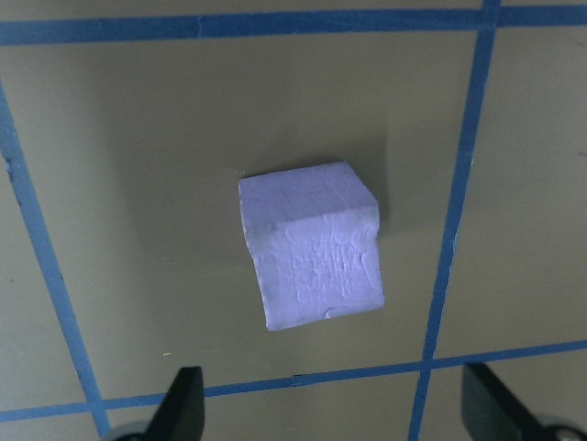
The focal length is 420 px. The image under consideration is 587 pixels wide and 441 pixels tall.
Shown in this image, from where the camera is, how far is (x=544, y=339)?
1.077 ft

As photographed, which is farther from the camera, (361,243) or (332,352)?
(332,352)

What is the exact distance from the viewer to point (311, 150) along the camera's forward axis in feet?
0.760

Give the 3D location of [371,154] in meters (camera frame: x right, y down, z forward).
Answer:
(0.041, -0.035, 0.238)

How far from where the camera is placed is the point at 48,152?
0.213 meters

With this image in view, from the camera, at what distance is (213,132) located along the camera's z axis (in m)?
0.220

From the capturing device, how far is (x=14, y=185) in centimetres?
21.8

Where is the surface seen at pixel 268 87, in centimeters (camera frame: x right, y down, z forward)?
(-1.5, -6.5, 21.3)

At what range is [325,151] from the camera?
0.764 ft

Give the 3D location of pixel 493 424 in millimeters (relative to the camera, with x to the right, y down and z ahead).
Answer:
(55, 59, 120)

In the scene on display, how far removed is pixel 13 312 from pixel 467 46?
0.979 ft

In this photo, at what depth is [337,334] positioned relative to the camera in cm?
29.6

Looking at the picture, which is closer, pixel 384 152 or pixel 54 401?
pixel 384 152

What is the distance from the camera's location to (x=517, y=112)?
0.238m

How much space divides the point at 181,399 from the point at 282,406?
0.724 ft

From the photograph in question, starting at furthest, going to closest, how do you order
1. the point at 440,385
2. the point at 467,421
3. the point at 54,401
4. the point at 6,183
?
the point at 440,385 → the point at 54,401 → the point at 6,183 → the point at 467,421

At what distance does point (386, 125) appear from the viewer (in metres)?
0.231

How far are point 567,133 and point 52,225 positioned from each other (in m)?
0.298

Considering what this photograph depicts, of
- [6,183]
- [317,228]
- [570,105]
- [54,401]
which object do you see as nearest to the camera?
[317,228]

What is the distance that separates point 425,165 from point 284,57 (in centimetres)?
10.1

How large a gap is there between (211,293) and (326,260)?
0.350ft
